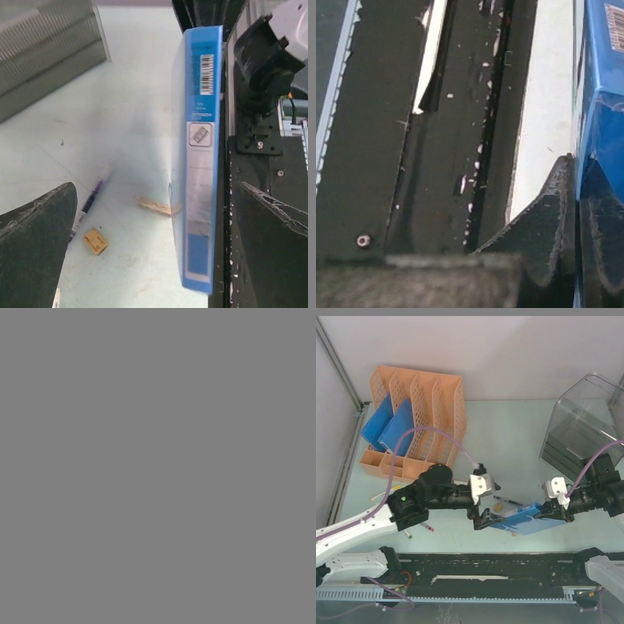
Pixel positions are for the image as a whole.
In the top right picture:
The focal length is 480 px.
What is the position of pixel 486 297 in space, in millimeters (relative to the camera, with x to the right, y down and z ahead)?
(1, 10, 34)

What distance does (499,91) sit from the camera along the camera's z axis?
399 millimetres

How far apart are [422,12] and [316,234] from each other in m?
0.192

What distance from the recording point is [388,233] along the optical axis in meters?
0.391

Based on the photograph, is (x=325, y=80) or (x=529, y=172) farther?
(x=325, y=80)

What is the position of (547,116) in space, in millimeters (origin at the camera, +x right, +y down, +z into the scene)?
(64, -30, 391)

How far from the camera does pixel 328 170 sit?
404mm

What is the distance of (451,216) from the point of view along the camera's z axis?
38.8 cm

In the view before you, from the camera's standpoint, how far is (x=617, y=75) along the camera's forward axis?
0.089 m

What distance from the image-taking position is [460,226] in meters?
0.386

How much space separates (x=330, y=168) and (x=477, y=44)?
150mm

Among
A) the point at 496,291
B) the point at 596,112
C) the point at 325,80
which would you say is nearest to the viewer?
the point at 496,291

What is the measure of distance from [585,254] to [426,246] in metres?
0.315

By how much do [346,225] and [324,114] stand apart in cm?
8.9

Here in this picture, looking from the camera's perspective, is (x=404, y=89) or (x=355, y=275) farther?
(x=404, y=89)

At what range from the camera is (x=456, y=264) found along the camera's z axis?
0.036 meters

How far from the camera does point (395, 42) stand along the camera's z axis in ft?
1.350
